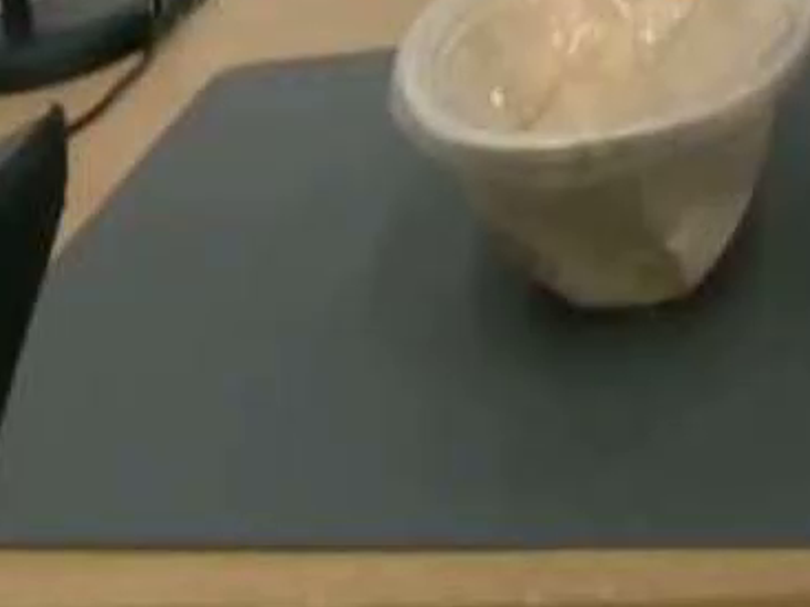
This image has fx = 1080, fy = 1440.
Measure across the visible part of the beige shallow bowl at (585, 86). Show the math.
Physical size ~ 13.5 cm
Opposite edges: (420, 15), (763, 163)
Apparent size = sqrt((763 - 420)**2 + (163 - 15)**2) = 374 px
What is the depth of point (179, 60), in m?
0.745
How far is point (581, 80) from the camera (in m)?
0.460
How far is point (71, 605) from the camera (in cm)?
32.1
